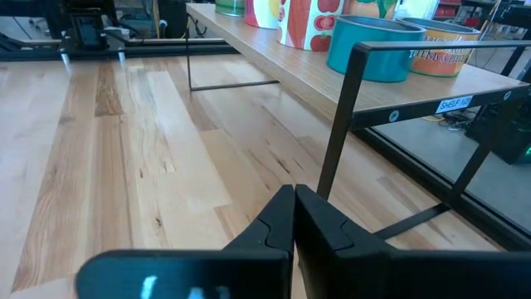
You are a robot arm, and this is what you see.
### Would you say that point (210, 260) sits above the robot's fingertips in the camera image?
No.

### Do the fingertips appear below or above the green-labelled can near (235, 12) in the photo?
In the photo, the fingertips are below the green-labelled can near (235, 12).

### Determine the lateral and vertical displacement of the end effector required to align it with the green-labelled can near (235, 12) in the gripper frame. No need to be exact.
Aligning the claw with the green-labelled can near (235, 12) in the gripper's frame takes 0.06 metres to the left and 0.11 metres up.

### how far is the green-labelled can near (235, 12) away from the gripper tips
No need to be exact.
Estimated at 0.33 metres.

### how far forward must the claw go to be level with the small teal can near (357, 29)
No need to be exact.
The small teal can near (357, 29): 0.09 metres.

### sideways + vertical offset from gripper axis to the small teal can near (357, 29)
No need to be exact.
In gripper coordinates, pointing the fingers straight at the small teal can near (357, 29) calls for a shift of 0.05 metres to the right and 0.07 metres up.

